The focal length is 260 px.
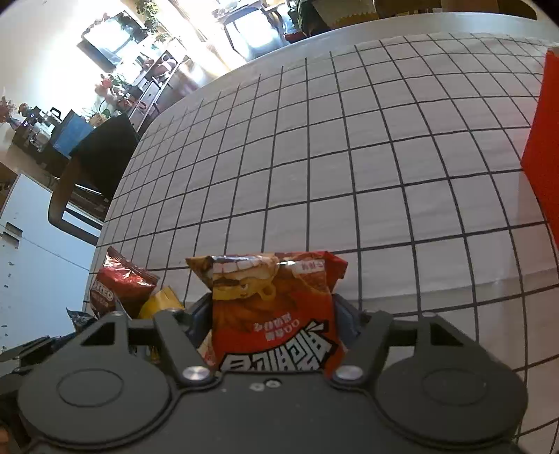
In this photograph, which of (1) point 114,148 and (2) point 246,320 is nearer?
(2) point 246,320

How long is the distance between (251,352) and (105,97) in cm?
330.6

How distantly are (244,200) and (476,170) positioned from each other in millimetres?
212

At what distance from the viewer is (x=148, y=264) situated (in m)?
0.28

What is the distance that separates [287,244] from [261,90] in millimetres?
251

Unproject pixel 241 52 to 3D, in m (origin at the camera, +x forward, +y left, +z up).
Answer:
(2.503, 0.398, 2.194)

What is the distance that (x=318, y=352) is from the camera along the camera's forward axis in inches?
4.22

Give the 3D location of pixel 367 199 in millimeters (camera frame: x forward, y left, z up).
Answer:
(191, -71, 30)

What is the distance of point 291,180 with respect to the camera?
23.5cm

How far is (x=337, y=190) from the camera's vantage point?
207 mm

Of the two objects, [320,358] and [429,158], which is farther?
[429,158]

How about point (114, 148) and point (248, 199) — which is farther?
point (114, 148)

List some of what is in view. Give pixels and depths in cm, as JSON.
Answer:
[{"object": "red snack bag", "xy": [276, 314], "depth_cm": 11.3}]

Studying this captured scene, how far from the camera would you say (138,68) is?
102.16 inches

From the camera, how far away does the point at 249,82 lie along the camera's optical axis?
0.36 metres

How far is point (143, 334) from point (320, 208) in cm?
16.5

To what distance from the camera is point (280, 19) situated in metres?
2.58

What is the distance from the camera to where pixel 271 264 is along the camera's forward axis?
121 millimetres
